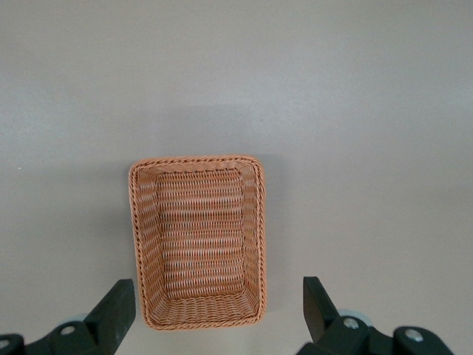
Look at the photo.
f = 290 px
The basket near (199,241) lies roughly 436 millimetres from the fingertips.
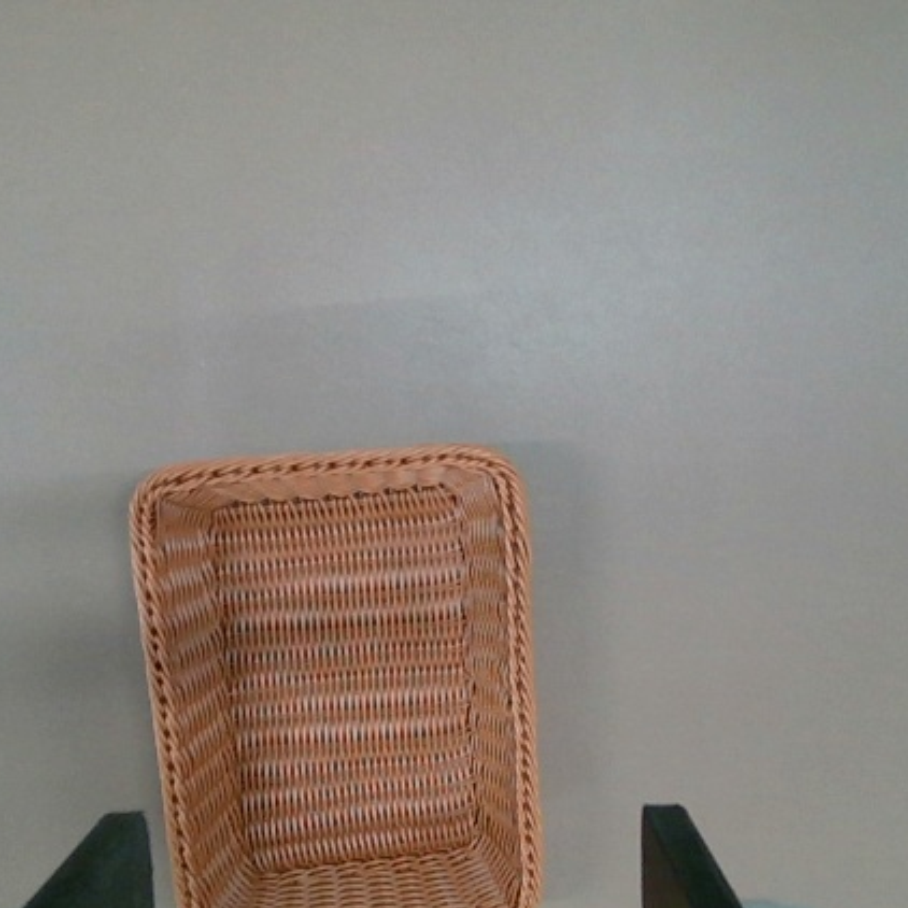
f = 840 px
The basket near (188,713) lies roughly 416 millimetres from the fingertips.
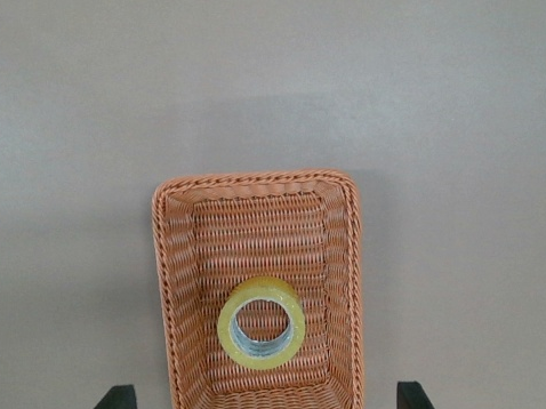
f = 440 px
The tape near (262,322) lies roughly 445 millimetres from the fingertips.
